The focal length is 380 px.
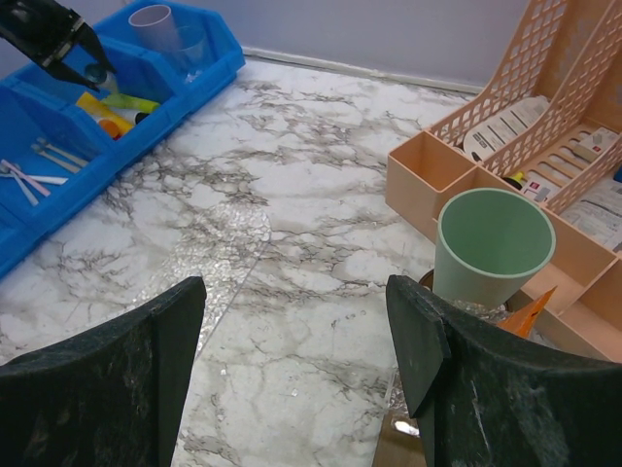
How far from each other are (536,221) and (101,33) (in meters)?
0.77

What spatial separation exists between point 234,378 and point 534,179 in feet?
1.49

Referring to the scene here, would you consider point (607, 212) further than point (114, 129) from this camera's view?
No

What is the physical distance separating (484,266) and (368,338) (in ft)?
0.47

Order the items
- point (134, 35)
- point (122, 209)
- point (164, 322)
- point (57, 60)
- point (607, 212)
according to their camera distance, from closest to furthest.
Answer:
1. point (164, 322)
2. point (607, 212)
3. point (57, 60)
4. point (122, 209)
5. point (134, 35)

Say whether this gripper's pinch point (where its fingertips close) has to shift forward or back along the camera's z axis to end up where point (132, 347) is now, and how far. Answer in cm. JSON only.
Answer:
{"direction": "back", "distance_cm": 6.2}

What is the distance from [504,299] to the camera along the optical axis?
316mm

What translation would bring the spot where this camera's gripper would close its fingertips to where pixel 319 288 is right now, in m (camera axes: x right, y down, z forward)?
(0.014, 0.045, 0.310)

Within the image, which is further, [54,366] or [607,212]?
[607,212]

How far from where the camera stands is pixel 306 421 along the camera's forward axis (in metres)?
0.38

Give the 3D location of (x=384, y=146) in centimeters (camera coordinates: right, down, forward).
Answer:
(11.0, -13.6, 58.7)

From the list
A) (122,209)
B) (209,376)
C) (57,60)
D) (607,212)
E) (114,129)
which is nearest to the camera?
(209,376)

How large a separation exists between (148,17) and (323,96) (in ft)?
1.22

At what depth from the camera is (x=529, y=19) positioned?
44.9 centimetres

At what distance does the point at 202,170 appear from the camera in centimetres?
59.9

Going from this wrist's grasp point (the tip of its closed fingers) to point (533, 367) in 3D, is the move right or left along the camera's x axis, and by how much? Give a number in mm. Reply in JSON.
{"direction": "right", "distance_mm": 40}

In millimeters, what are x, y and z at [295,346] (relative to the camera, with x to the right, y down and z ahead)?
(-19, 123, 421)

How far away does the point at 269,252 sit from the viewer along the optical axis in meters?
0.50

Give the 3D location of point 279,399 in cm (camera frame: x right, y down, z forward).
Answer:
(-3.4, 16.8, 39.1)

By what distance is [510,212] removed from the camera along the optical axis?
328 millimetres

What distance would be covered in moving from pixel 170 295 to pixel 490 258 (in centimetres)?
34.0

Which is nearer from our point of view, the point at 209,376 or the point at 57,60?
the point at 209,376

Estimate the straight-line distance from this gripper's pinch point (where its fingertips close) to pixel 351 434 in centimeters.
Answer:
28.0

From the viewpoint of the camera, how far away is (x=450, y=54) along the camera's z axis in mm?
637

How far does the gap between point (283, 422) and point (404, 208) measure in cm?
28.6

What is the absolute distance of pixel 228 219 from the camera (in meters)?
0.54

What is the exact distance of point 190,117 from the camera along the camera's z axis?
0.68 m
